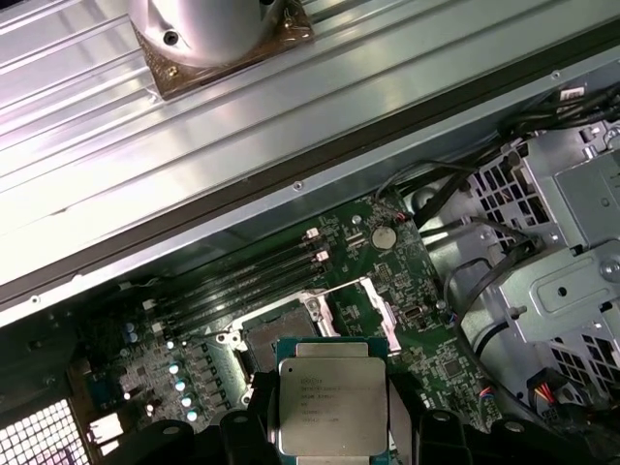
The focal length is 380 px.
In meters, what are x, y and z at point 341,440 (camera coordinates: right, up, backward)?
(0.012, -0.078, -0.146)

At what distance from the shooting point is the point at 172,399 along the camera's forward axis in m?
0.321

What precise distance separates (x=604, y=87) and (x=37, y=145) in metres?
0.467

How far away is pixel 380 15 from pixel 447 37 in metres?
0.069

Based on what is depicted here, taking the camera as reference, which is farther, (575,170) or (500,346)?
(500,346)

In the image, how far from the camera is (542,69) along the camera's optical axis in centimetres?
18.7

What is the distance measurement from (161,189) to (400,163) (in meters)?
0.227

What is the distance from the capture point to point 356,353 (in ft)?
0.509

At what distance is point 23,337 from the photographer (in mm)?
236

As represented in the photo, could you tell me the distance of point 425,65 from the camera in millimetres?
366

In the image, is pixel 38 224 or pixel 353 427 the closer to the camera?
pixel 353 427

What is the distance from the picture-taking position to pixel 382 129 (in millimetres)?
185

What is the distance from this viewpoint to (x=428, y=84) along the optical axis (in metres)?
0.363

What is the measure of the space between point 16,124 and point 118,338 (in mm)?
239

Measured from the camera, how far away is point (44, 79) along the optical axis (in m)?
0.381

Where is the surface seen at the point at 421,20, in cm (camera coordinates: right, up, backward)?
(11.0, 21.4, -37.4)

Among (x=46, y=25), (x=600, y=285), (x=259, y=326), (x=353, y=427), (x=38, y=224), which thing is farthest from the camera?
(x=46, y=25)

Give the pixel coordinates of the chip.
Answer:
[332, 397]
